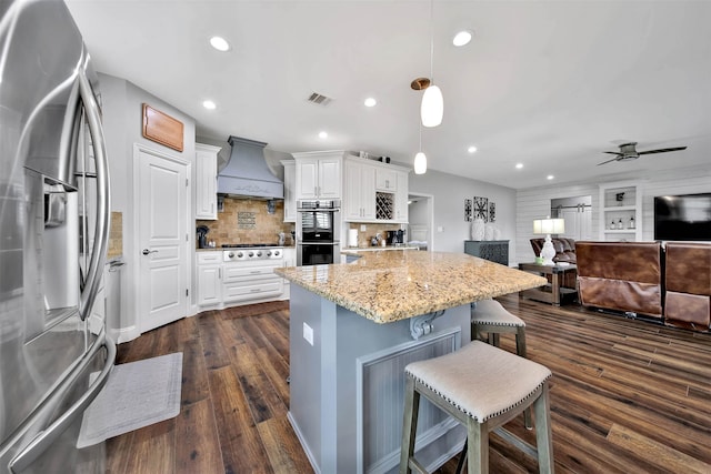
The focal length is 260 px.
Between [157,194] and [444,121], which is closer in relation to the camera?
[157,194]

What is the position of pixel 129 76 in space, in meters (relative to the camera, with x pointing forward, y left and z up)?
(2.52, 2.17, 1.55)

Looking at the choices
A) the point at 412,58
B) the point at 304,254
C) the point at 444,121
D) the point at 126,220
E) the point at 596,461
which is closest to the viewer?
the point at 596,461

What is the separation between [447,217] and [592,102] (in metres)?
3.46

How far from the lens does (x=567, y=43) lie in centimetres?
206

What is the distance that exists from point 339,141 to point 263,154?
4.12ft

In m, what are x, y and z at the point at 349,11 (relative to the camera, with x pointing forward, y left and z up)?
(1.78, 0.04, 1.53)

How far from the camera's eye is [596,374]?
2002 millimetres

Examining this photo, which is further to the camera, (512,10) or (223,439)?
(512,10)

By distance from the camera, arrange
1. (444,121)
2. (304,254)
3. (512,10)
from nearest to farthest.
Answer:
(512,10)
(444,121)
(304,254)

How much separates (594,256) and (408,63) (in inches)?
132

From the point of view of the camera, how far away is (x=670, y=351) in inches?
93.4

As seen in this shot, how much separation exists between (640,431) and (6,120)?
2.75 meters

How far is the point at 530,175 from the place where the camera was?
6.52 meters

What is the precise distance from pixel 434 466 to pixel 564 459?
0.64m

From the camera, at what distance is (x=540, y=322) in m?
3.12

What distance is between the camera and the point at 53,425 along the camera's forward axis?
1.86ft

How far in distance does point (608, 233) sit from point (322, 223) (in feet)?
23.9

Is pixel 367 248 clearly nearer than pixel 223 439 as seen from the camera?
No

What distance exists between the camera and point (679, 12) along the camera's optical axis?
1769 mm

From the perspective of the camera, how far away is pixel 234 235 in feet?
13.8

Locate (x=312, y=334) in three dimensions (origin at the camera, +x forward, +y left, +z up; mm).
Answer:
(1180, 192, -439)

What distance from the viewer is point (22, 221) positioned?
55 centimetres
